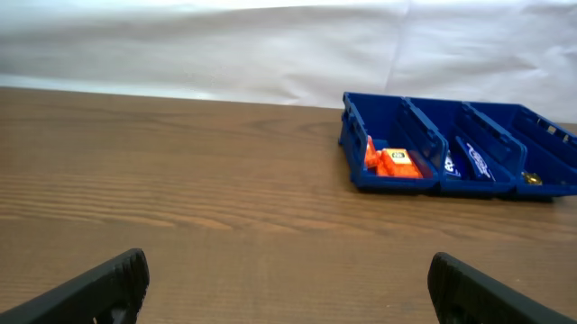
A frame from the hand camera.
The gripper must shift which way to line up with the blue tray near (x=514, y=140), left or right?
Right
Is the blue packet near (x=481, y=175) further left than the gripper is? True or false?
False
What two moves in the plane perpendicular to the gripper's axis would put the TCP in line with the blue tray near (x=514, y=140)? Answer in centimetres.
27.2 centimetres right / 6.3 centimetres down
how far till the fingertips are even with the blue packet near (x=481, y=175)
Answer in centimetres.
27.3 centimetres
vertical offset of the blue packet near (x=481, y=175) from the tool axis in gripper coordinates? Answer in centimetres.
10.7 centimetres down
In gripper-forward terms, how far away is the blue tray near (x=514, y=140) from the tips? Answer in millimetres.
283 millimetres
